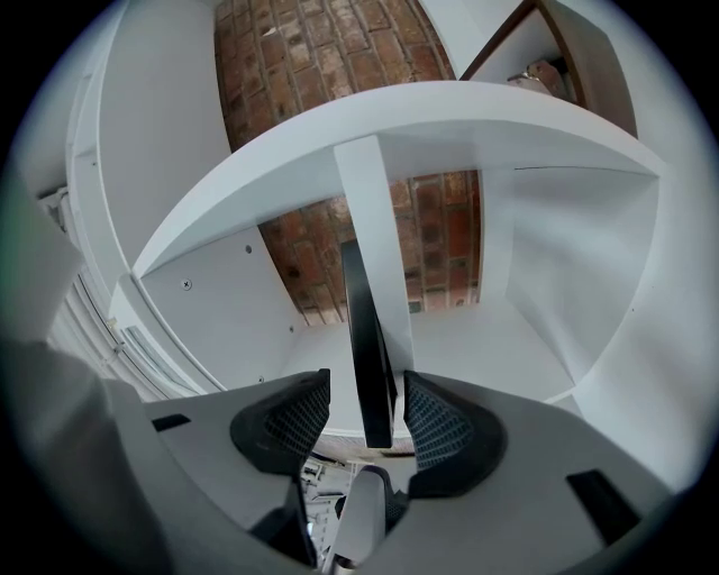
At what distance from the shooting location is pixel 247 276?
0.831 feet

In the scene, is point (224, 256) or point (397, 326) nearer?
point (397, 326)

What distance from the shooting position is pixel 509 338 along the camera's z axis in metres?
0.22

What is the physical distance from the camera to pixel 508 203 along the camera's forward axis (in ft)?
0.71

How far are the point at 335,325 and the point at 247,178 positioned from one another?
35.8 cm

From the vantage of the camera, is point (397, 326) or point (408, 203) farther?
point (408, 203)

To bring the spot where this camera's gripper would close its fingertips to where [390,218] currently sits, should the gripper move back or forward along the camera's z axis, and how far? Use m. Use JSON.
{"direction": "back", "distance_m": 0.052}

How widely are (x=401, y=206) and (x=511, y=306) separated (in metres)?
0.30

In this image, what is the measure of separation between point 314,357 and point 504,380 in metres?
0.32

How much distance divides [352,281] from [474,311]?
1.025 ft

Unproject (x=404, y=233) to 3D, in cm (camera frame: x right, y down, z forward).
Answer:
(9.2, -11.4, 34.5)

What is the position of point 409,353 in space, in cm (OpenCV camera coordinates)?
(2.7, 3.8, 9.0)

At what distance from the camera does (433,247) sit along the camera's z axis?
35.2 cm

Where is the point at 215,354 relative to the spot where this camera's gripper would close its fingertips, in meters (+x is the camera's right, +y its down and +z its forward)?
(-0.185, 0.036, 0.066)

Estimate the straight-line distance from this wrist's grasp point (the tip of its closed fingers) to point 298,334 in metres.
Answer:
0.30

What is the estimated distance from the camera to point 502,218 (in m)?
0.23

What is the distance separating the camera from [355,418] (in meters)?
0.19

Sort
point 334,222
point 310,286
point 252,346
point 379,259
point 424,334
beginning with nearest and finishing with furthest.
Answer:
point 379,259 → point 252,346 → point 424,334 → point 334,222 → point 310,286

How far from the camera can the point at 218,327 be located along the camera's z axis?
18.7cm

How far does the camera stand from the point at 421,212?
1.046 ft

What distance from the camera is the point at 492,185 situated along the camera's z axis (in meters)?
0.21

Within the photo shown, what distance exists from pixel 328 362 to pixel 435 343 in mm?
190

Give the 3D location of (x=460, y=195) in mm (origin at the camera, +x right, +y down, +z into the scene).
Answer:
(198, -183, 290)

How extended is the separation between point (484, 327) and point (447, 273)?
0.16m

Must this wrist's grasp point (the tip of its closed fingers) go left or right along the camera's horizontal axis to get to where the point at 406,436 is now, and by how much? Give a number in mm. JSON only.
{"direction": "right", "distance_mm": 62}

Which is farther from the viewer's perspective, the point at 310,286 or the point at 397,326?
the point at 310,286

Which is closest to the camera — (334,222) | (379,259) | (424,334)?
(379,259)
